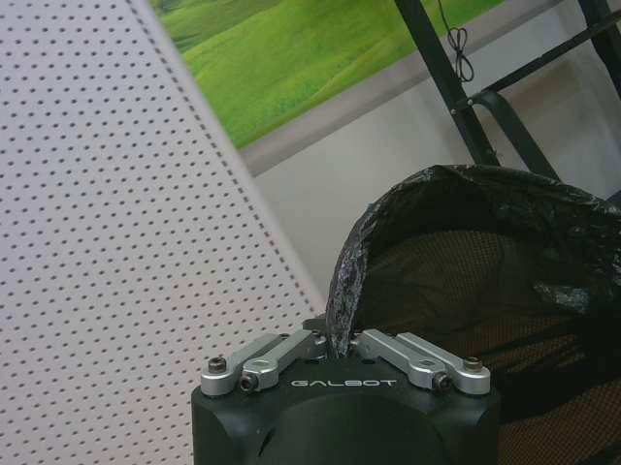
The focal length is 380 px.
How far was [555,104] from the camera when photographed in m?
1.184

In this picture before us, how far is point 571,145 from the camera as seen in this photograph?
120.2 cm

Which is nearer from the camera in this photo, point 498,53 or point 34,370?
point 34,370

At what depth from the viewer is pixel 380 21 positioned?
1.071 m

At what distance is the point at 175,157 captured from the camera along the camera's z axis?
49.5cm

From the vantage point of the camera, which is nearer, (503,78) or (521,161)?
(503,78)

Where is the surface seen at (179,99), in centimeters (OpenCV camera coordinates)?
(-17.2, -18.1, 49.4)

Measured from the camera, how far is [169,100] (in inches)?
19.30

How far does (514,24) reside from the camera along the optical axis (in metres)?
1.144

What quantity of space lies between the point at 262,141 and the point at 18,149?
2.089 feet

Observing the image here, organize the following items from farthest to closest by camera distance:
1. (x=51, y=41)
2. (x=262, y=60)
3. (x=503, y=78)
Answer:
1. (x=262, y=60)
2. (x=503, y=78)
3. (x=51, y=41)

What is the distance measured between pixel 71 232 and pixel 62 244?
18mm

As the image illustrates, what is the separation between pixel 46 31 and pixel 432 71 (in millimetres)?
841

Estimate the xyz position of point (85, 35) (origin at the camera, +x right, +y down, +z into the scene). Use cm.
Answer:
(-28.0, -25.2, 46.8)

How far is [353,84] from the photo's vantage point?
1.070 meters

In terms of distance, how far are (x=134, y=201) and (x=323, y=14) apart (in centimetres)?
83.7

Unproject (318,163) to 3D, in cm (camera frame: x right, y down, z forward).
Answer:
(1.8, -21.1, 106.6)

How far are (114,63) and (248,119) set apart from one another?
56.6 cm

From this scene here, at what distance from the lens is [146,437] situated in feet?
1.651

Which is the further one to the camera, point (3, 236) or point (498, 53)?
point (498, 53)

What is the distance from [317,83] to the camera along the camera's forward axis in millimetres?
1052

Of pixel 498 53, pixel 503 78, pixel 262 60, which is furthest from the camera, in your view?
pixel 498 53

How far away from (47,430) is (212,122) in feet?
1.480
